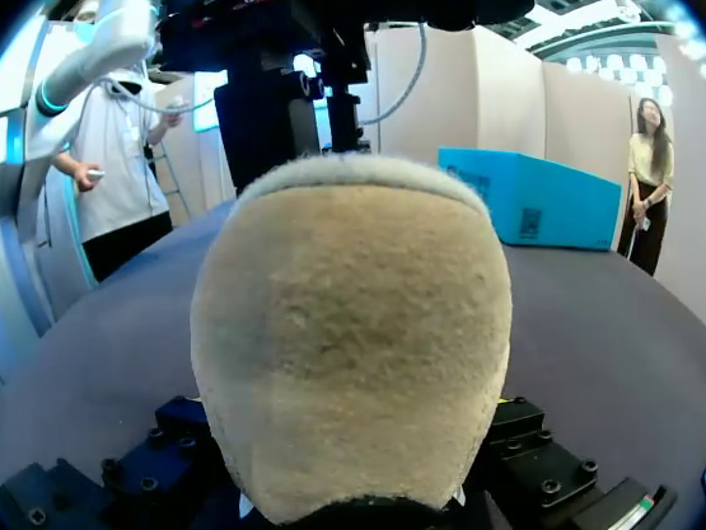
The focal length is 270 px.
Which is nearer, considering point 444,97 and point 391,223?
point 391,223

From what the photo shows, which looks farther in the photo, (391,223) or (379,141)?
(379,141)

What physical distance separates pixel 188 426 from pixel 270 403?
0.042m

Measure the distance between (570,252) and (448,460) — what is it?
1.501 ft

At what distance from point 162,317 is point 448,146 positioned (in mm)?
1809

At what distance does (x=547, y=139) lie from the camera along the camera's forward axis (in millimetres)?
1560

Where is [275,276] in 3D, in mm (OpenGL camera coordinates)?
(-14, -2, -48)

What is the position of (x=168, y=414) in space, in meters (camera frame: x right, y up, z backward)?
(-0.059, -0.046, -0.060)

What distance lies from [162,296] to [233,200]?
2.011 ft

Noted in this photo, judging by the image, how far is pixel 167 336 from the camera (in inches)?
7.18

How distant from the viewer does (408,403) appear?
45 millimetres

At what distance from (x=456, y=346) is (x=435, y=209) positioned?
0.089ft

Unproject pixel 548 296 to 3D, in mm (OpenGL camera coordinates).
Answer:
(204, -28, -223)

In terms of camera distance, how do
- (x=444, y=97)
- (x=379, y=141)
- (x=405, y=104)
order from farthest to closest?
1. (x=379, y=141)
2. (x=405, y=104)
3. (x=444, y=97)

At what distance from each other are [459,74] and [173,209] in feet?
7.696

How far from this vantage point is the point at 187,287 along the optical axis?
10.24 inches

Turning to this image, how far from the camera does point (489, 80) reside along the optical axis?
1.259 m

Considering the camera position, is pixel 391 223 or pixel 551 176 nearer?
pixel 391 223

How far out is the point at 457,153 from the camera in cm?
51.7

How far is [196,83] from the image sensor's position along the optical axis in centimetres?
140.4

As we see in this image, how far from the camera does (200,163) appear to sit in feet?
5.590

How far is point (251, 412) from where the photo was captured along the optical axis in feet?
0.152

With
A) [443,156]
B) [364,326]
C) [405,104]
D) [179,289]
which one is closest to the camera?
[364,326]
